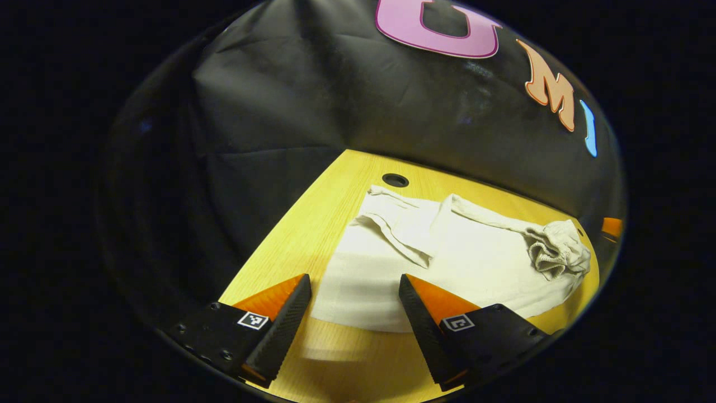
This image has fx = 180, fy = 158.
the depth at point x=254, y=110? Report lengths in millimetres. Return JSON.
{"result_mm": 303}

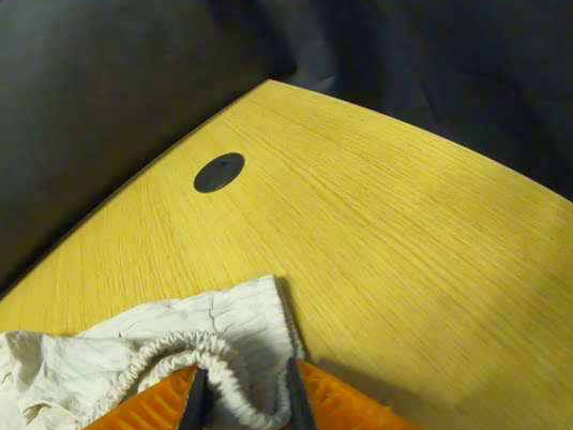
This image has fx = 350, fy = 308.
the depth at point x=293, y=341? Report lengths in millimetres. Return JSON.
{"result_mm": 164}

